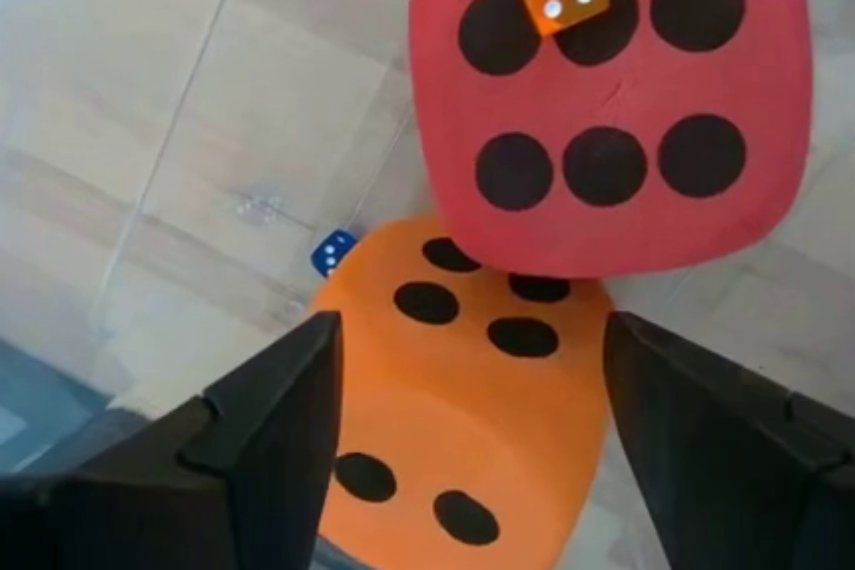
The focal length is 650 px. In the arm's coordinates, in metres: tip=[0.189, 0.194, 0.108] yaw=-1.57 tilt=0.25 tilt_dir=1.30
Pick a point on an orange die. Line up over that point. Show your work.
Orange die: pixel (465, 403)
Where the gripper would land: (512, 260)
Offset right in the picture ≈ -0.007 m
Offset up in the picture ≈ -0.027 m
Picture right, in the arm's axes = (cos(yaw), sin(yaw)) = (cos(-1.57), sin(-1.57)) = (0.001, -1.000)
Picture up, in the arm's axes = (-sin(yaw), cos(yaw)) = (1.000, 0.001)
Move = offset right * picture right + offset up * picture up = -0.007 * (0.001, -1.000) + (-0.027) * (1.000, 0.001) = (-0.027, 0.007) m
Target = tip + move = (0.189, 0.194) + (-0.027, 0.007) = (0.162, 0.201) m
Distance to move = sqrt((-0.027)^2 + 0.007^2) = 0.028 m
Lined up before moving (within 0.02 m)? 0.028 >= 0.02, so no
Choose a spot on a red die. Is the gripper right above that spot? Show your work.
Red die: pixel (608, 74)
Where the gripper would land: (512, 260)
Offset right in the picture ≈ 0.017 m
Offset up in the picture ≈ 0.041 m
Picture right, in the arm's axes = (cos(yaw), sin(yaw)) = (cos(-1.57), sin(-1.57)) = (0.001, -1.000)
Picture up, in the arm's axes = (-sin(yaw), cos(yaw)) = (1.000, 0.001)
Move = offset right * picture right + offset up * picture up = 0.017 * (0.001, -1.000) + 0.041 * (1.000, 0.001) = (0.041, -0.017) m
Target = tip + move = (0.189, 0.194) + (0.041, -0.017) = (0.230, 0.177) m
Distance to move = sqrt(0.041^2 + (-0.017)^2) = 0.044 m
Lined up (within 0.02 m)? 0.044 >= 0.02, so no
